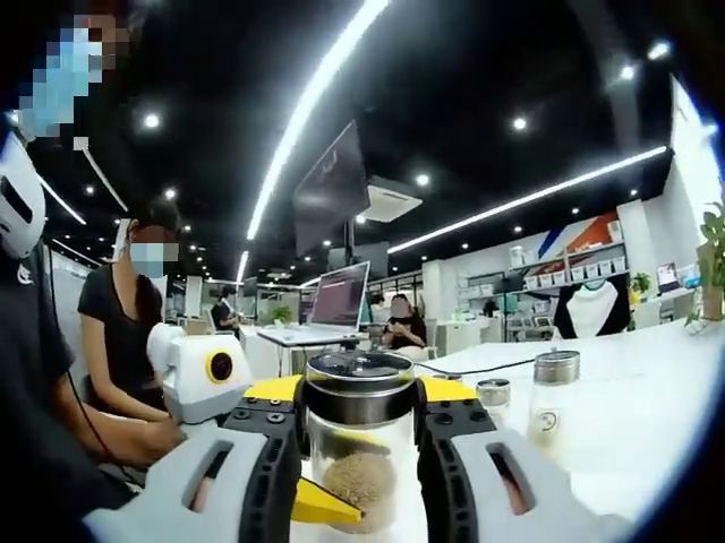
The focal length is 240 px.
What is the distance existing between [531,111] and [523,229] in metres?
3.33

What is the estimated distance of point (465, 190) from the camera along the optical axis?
3.44 meters

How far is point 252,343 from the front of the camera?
177.7 cm

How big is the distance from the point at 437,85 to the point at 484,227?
12.372ft

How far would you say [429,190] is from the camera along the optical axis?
138.72 inches

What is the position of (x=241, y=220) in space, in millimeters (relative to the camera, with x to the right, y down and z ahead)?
(-2335, -1026, 4235)

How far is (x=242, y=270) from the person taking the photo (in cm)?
581.1

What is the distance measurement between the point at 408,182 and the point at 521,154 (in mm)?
1761

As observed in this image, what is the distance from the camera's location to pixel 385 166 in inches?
117.53

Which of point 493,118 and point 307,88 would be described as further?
point 493,118

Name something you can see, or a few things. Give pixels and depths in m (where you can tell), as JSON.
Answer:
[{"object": "lid", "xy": [360, 379], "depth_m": 0.088}, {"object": "bottle", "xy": [360, 458], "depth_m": 0.081}, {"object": "seated person", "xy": [125, 328]}, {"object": "laptop", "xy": [340, 300], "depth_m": 0.850}]

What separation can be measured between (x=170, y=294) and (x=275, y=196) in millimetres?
4200

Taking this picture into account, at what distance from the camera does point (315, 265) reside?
541.3 centimetres

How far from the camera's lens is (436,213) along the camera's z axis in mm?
4195

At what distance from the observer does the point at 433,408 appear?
7.4 cm

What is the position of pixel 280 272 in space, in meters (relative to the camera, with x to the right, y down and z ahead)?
(-1.986, 0.002, 5.722)

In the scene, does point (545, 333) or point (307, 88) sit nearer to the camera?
point (307, 88)

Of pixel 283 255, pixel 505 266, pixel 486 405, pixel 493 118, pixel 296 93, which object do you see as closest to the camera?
pixel 486 405
